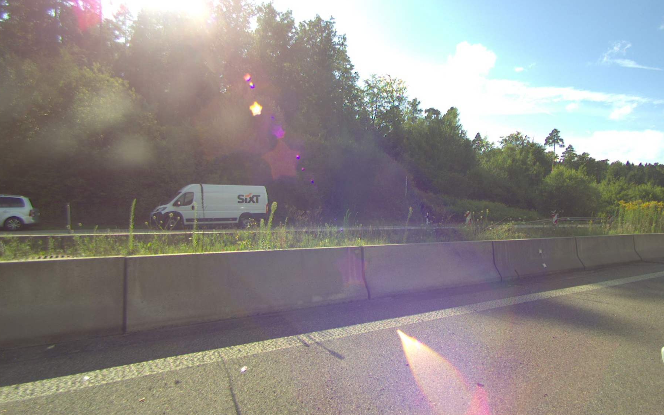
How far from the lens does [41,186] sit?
21.1m

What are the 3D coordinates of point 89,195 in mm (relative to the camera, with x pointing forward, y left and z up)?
(23187, 15639, 730)

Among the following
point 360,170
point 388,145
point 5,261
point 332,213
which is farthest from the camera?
point 388,145

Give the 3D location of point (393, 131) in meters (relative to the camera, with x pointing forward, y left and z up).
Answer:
(65.30, -11.00, 13.21)

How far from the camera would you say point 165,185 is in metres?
23.5

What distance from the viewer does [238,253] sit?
5.09 meters

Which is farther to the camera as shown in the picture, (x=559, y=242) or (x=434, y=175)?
(x=434, y=175)

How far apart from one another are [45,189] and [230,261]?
22.1m

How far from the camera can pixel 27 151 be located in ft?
66.4

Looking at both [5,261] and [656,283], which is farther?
[656,283]

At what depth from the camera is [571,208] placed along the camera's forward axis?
51306 millimetres

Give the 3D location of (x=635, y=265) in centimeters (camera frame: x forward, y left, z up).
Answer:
(1005, -832, -151)

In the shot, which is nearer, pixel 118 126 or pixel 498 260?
pixel 498 260

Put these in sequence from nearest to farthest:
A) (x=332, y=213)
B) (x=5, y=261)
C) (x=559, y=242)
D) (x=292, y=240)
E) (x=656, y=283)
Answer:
(x=5, y=261) → (x=292, y=240) → (x=656, y=283) → (x=559, y=242) → (x=332, y=213)

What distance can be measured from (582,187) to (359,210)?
3659cm

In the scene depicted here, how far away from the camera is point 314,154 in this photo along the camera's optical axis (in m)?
32.1

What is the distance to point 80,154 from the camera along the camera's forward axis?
2060 centimetres

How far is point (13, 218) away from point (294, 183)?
17931mm

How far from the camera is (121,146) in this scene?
21.5 metres

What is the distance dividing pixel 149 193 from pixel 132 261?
21.5m

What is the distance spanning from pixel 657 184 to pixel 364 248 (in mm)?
98030

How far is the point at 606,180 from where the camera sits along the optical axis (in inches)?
2527

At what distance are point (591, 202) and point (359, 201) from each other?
41.9 m
